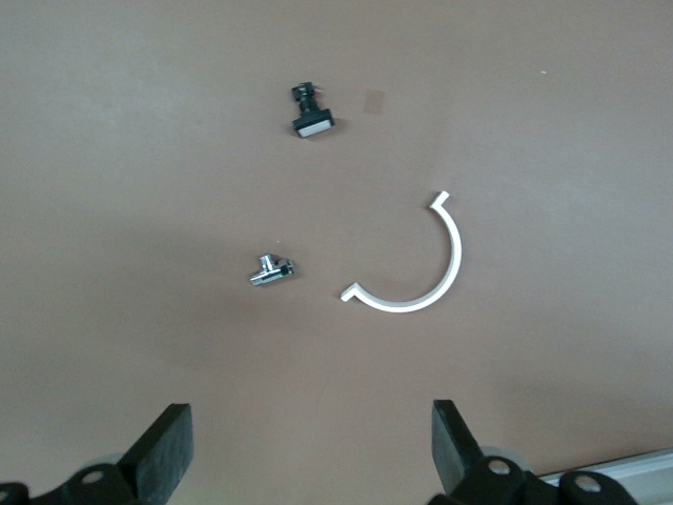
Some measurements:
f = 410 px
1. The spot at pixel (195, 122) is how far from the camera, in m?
It's roughly 0.546 m from the lens.
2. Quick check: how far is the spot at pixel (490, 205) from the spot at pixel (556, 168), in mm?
It comes to 95 mm.
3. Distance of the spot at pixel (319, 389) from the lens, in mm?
I'd say 581 mm.
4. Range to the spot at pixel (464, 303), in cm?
It's 55.1 cm away.
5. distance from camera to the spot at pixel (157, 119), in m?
It's roughly 0.549 m from the lens.
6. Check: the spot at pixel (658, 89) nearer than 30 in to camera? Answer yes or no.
Yes
